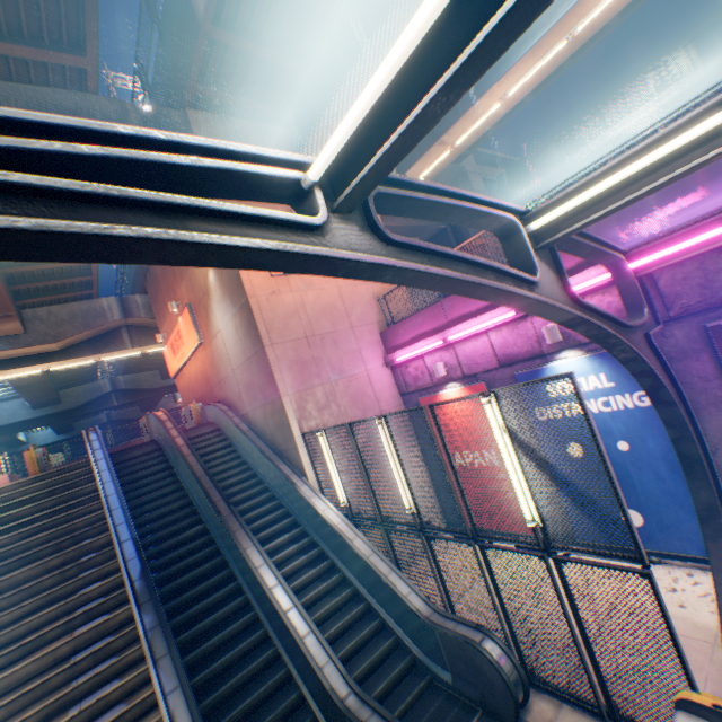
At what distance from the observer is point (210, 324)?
44.0 ft

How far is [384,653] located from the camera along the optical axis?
697cm

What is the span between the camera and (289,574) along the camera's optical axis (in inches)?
329

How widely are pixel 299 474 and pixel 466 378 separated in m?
5.44

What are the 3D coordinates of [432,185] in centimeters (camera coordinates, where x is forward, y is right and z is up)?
(331, 66, 161)

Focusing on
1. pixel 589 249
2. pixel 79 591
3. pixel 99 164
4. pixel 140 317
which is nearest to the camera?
pixel 99 164

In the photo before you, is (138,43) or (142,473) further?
(138,43)

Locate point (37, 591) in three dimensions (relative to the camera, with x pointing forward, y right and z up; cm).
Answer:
(735, -658, -470)

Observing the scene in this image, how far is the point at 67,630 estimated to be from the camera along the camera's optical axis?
6730 millimetres

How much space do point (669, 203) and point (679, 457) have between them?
4.36 meters

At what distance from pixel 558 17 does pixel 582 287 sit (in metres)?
9.41

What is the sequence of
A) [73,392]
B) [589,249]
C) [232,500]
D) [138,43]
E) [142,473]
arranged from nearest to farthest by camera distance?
[589,249] < [232,500] < [142,473] < [138,43] < [73,392]

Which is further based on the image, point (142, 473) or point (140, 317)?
point (140, 317)

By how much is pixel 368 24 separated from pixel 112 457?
48.0 feet

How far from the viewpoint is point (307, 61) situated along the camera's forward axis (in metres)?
11.0

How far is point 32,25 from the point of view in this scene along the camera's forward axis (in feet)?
26.8

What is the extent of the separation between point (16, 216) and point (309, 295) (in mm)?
10123

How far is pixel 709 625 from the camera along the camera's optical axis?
5.89 metres

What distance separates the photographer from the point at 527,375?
8.84 meters

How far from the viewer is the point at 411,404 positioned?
1236 centimetres

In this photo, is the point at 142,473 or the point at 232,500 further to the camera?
the point at 142,473

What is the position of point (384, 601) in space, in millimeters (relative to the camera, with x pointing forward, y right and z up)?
(7398, 474, -4936)

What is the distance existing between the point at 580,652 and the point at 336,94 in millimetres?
13890
